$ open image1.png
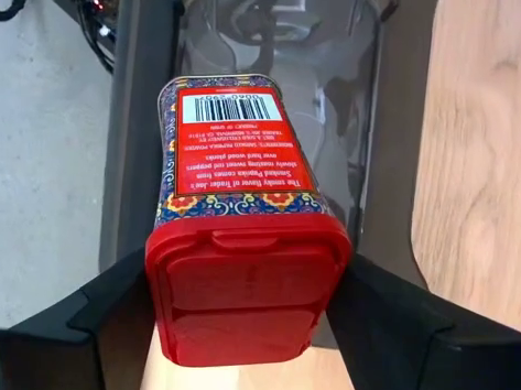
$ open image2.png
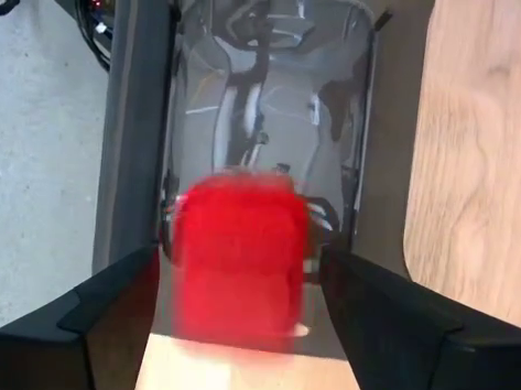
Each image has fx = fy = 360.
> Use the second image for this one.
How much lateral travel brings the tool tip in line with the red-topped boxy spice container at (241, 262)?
Right 0.3 cm.
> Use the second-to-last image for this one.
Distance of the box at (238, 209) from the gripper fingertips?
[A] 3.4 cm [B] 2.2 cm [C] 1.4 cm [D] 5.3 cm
A
